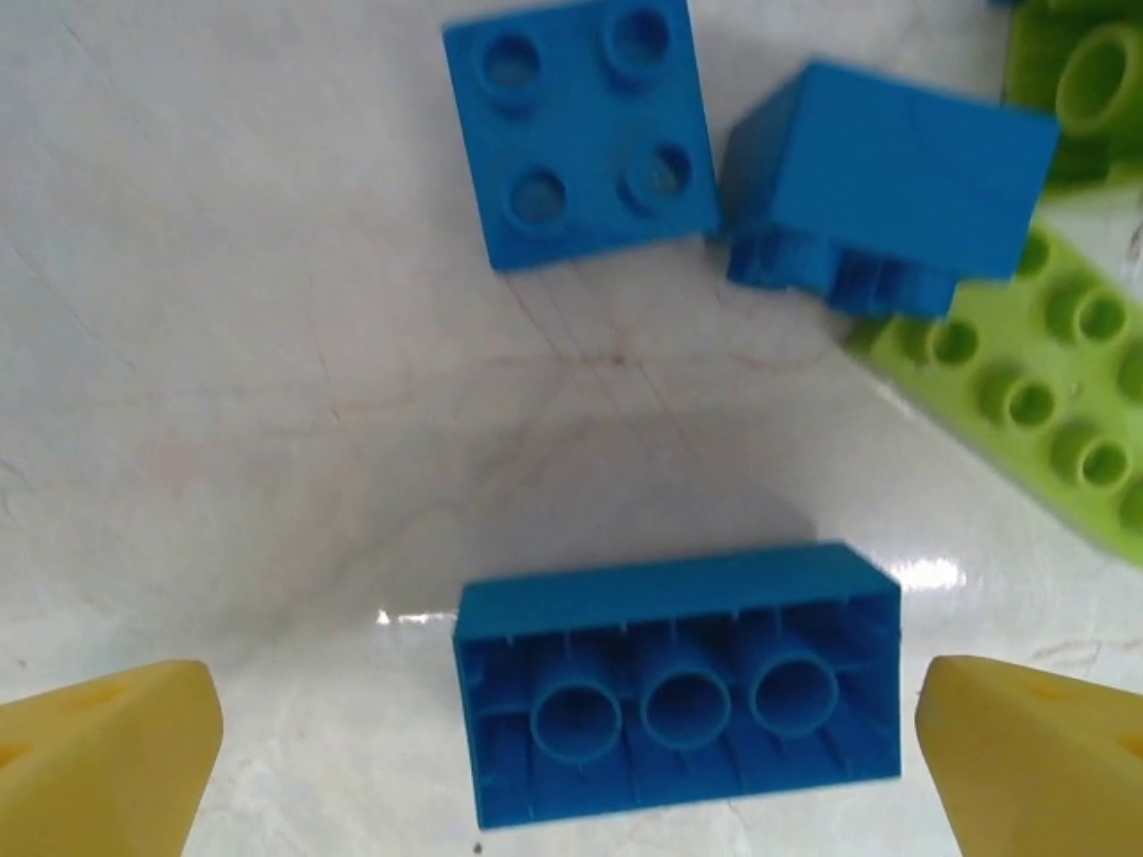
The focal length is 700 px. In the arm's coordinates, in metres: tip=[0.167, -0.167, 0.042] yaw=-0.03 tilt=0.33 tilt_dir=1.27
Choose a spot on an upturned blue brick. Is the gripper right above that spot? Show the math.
Upturned blue brick: pixel (679, 706)
Where the gripper would land: (561, 667)
Offset right in the image ~ 0.018 m
Offset up in the image ~ -0.007 m
Image right, in the arm's axes = (cos(yaw), sin(yaw)) = (cos(-0.03), sin(-0.03)) = (1.000, -0.030)
Image up, in the arm's axes = (-sin(yaw), cos(yaw)) = (0.030, 1.000)
Move = offset right * image right + offset up * image up = 0.018 * (1.000, -0.030) + (-0.007) * (0.030, 1.000) = (0.018, -0.008) m
Goal = tip + move = (0.167, -0.167) + (0.018, -0.008) = (0.185, -0.175) m
Length of the move = sqrt(0.018**2 + (-0.008)**2) = 0.01970 m
Lined up (within 0.02 m)? 0.01970 < 0.02, so yes
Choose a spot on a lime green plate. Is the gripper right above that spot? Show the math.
Lime green plate: pixel (1036, 393)
Where the gripper would land: (561, 667)
Offset right in the image ~ 0.074 m
Offset up in the image ~ 0.038 m
Image right, in the arm's axes = (cos(yaw), sin(yaw)) = (cos(-0.03), sin(-0.03)) = (1.000, -0.030)
Image up, in the arm's axes = (-sin(yaw), cos(yaw)) = (0.030, 1.000)
Move = offset right * image right + offset up * image up = 0.074 * (1.000, -0.030) + 0.038 * (0.030, 1.000) = (0.075, 0.036) m
Goal = tip + move = (0.167, -0.167) + (0.075, 0.036) = (0.242, -0.131) m
Length of the move = sqrt(0.075**2 + 0.036**2) = 0.083 m
Lined up (within 0.02 m)? 0.083 >= 0.02, so no
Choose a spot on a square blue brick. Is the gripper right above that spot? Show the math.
Square blue brick: pixel (575, 125)
Where the gripper would land: (561, 667)
Offset right in the image ~ 0.002 m
Offset up in the image ~ 0.074 m
Image right, in the arm's axes = (cos(yaw), sin(yaw)) = (cos(-0.03), sin(-0.03)) = (1.000, -0.030)
Image up, in the arm's axes = (-sin(yaw), cos(yaw)) = (0.030, 1.000)
Move = offset right * image right + offset up * image up = 0.002 * (1.000, -0.030) + 0.074 * (0.030, 1.000) = (0.004, 0.074) m
Goal = tip + move = (0.167, -0.167) + (0.004, 0.074) = (0.171, -0.093) m
Length of the move = sqrt(0.004**2 + 0.074**2) = 0.074 m
Lined up (within 0.02 m)? 0.074 >= 0.02, so no
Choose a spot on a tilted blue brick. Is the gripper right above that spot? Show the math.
Tilted blue brick: pixel (893, 170)
Where the gripper would land: (561, 667)
Offset right in the image ~ 0.038 m
Offset up in the image ~ 0.067 m
Image right, in the arm's axes = (cos(yaw), sin(yaw)) = (cos(-0.03), sin(-0.03)) = (1.000, -0.030)
Image up, in the arm's axes = (-sin(yaw), cos(yaw)) = (0.030, 1.000)
Move = offset right * image right + offset up * image up = 0.038 * (1.000, -0.030) + 0.067 * (0.030, 1.000) = (0.040, 0.066) m
Goal = tip + move = (0.167, -0.167) + (0.040, 0.066) = (0.207, -0.101) m
Length of the move = sqrt(0.040**2 + 0.066**2) = 0.077 m
Lined up (within 0.02 m)? 0.077 >= 0.02, so no
